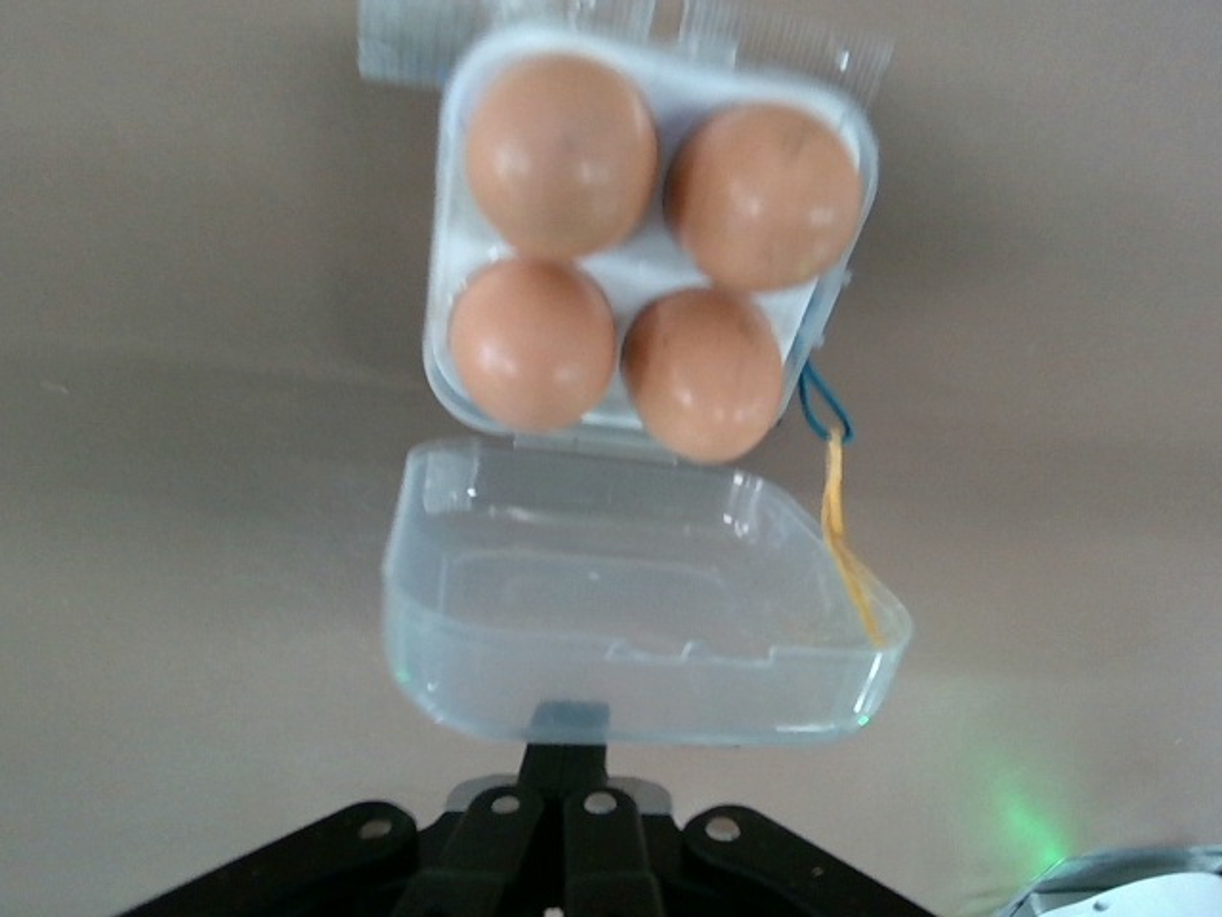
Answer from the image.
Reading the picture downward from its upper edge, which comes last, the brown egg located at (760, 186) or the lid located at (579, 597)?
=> The lid.
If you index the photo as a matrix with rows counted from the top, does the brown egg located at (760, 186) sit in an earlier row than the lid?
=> Yes.
